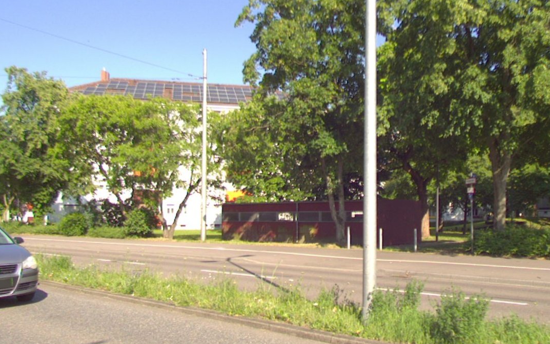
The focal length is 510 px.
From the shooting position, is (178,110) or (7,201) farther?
(7,201)

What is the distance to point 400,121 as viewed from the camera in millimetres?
17377

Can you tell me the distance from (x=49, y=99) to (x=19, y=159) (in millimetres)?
5168

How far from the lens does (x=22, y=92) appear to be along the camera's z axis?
42.4 m

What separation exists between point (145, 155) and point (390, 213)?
45.1ft

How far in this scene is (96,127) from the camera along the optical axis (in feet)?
102

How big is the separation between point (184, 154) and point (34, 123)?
1770 centimetres

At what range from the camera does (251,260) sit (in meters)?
17.8

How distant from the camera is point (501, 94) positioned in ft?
58.7

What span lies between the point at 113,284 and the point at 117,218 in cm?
3008

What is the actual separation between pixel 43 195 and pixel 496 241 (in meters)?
37.6

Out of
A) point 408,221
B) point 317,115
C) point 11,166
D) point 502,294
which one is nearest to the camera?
point 502,294

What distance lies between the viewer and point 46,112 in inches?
1642

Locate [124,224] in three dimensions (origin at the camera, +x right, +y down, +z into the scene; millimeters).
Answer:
(-11247, 3878, 39126)

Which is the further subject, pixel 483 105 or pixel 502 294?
pixel 483 105

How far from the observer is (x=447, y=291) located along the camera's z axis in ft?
32.0

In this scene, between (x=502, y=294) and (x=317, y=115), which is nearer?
(x=502, y=294)

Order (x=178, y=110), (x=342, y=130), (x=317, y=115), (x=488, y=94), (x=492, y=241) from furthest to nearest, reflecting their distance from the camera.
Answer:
(x=178, y=110) > (x=342, y=130) > (x=317, y=115) > (x=492, y=241) > (x=488, y=94)

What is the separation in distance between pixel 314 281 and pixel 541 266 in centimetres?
663

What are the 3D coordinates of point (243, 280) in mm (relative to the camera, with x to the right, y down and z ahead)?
(-720, 2441, 11742)

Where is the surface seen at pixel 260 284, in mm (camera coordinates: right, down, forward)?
(-313, 2397, 11159)

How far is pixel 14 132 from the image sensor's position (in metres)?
40.8

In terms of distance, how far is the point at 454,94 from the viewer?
662 inches
